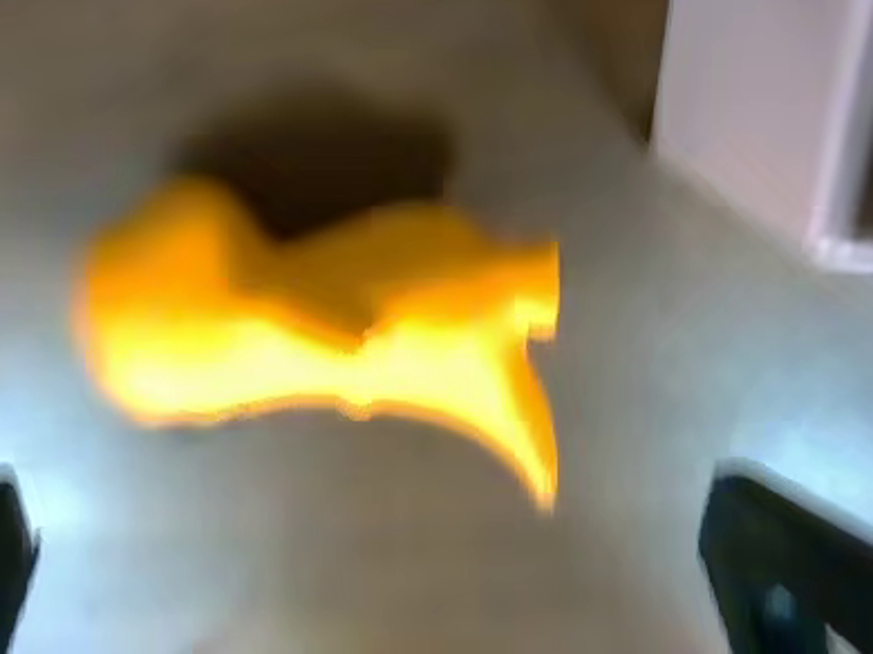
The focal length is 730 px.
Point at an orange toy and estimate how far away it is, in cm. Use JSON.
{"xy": [368, 319], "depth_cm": 18.9}
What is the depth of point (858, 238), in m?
0.136
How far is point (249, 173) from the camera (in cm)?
23.9
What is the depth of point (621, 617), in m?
0.292
